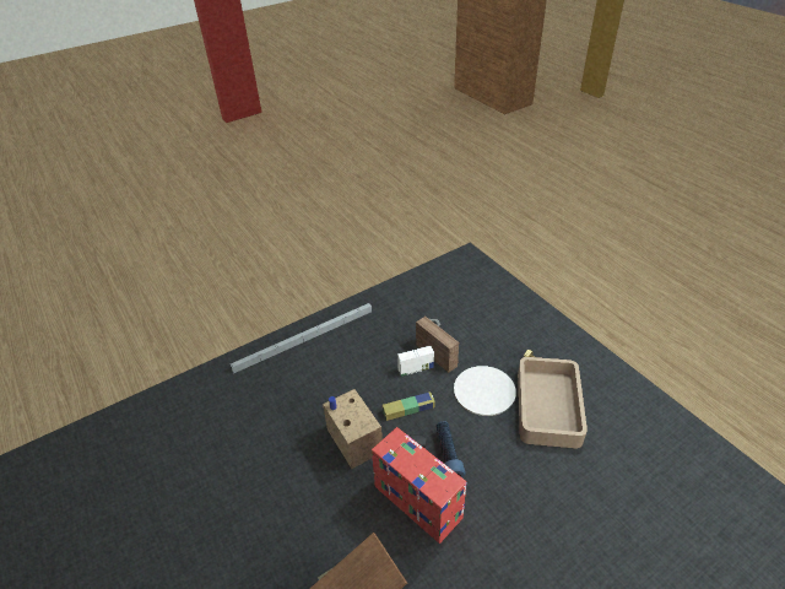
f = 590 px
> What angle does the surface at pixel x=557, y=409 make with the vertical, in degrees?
90 deg.
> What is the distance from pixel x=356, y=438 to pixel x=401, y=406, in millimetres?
122 mm.
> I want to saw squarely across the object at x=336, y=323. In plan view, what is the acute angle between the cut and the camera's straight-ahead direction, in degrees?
32 deg.
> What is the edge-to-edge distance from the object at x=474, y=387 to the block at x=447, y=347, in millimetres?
17 mm.
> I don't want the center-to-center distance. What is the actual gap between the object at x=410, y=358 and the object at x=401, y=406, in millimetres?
58 mm.
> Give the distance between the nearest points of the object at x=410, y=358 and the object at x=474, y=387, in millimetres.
46 mm.
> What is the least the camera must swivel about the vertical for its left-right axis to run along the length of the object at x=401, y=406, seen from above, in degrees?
17 deg.
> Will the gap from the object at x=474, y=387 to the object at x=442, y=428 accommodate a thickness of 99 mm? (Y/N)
N.
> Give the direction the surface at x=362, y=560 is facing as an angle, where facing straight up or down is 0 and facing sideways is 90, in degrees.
21 deg.
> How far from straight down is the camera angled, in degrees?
48 deg.
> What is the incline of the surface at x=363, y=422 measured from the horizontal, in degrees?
0 deg.
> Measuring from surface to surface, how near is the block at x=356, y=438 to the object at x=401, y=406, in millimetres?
33 mm.
